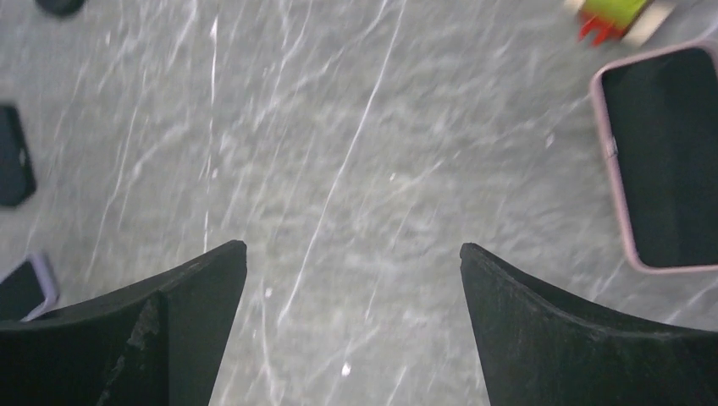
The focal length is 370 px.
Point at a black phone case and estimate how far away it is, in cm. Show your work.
Position in the image: (19, 185)
Edges: (18, 112), (18, 205)
Size in the image = 205 - 112 = 93 px
Physical size: about 13.9 cm
Distance from the camera = focal length * physical size / size in the image = 370 * 13.9 / 93 = 55.3 cm
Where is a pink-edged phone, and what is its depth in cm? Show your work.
Position in the image: (654, 89)
Edges: (654, 51), (654, 272)
Size in the image = 272 - 51 = 221 px
Physical size: about 15.4 cm
Distance from the camera = focal length * physical size / size in the image = 370 * 15.4 / 221 = 25.8 cm
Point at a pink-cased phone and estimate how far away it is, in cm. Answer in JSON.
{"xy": [621, 211], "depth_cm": 25.9}
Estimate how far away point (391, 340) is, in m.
0.32
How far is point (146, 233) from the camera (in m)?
0.43
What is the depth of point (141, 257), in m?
0.43
